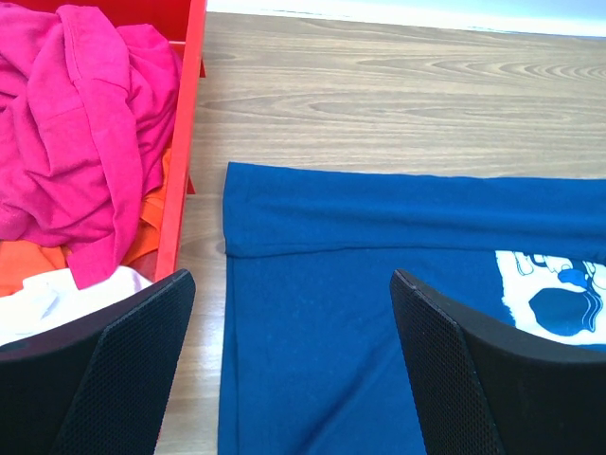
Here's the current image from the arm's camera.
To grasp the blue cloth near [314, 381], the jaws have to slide right.
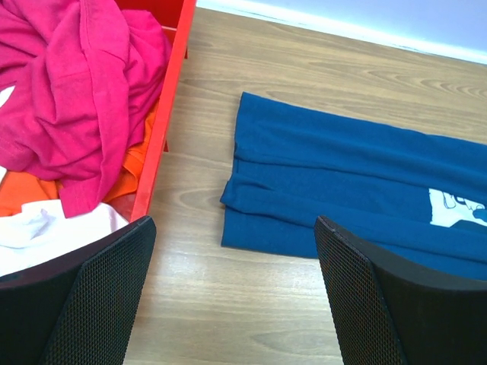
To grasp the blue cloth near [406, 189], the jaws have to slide right.
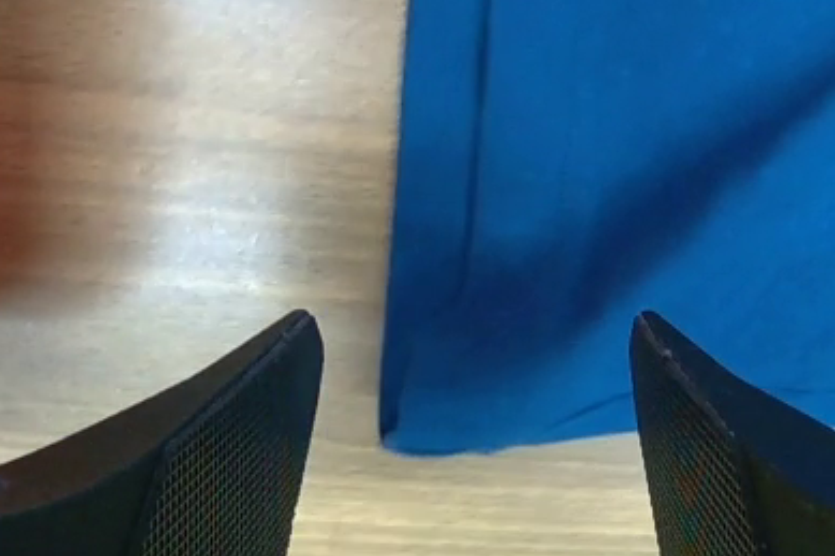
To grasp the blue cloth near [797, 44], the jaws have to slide right.
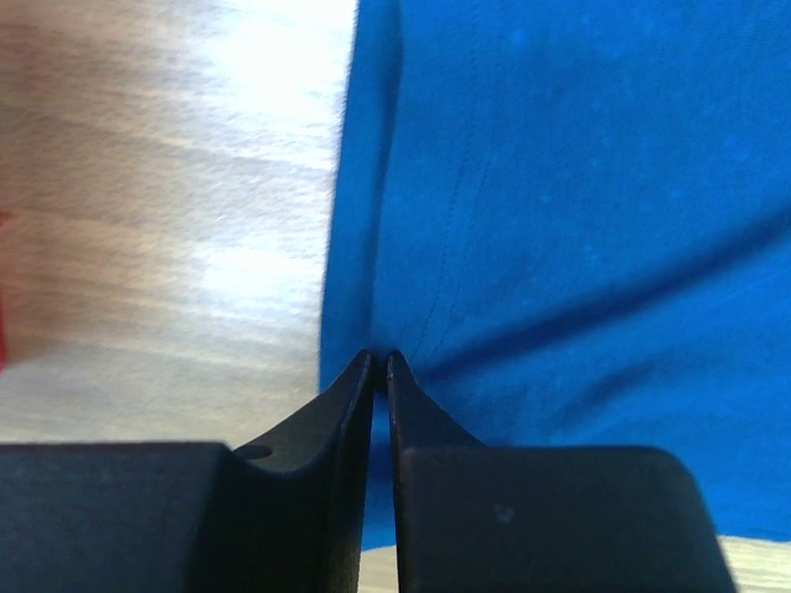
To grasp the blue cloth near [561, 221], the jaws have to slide right.
